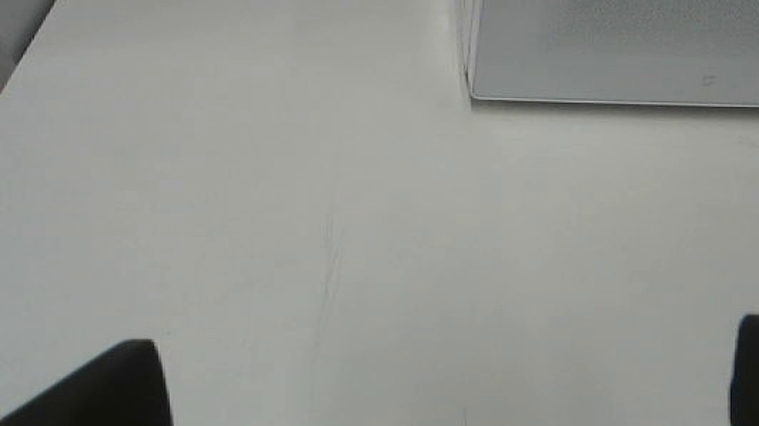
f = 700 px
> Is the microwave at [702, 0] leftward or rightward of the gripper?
Right.
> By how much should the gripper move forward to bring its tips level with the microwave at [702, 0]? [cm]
39.2 centimetres.
